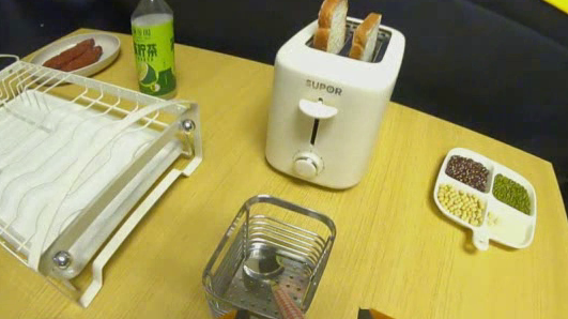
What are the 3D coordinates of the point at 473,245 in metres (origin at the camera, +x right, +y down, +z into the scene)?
(0.212, 0.109, 0.342)

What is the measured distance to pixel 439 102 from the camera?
64.5 centimetres

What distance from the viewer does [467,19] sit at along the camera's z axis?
20.18 inches

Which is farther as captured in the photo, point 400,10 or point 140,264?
point 400,10

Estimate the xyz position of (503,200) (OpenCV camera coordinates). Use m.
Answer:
(0.279, 0.057, 0.382)

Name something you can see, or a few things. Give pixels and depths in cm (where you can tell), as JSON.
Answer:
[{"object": "white toaster", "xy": [332, 106], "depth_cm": 31.6}, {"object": "wooden table", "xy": [450, 293], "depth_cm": 29.4}, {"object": "spoon", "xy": [280, 293]}, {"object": "small metal wire basket", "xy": [271, 251]}, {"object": "white wire dish rack", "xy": [56, 160]}, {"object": "green bottle", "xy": [153, 41], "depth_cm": 41.9}]

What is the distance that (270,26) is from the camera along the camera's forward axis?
2.083 ft

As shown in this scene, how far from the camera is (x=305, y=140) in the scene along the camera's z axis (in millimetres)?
354

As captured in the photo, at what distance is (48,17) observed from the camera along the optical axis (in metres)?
0.74

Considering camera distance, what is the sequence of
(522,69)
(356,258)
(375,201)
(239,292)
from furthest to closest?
(522,69) → (375,201) → (356,258) → (239,292)

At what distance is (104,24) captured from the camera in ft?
2.42

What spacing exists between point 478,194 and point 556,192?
18.6cm

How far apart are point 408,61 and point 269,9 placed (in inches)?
11.21

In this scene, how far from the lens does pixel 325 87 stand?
0.31 m

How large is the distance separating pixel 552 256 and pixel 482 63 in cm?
42.0

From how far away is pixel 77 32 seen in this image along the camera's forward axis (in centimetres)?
71.9

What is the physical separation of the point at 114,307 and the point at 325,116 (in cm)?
27.5
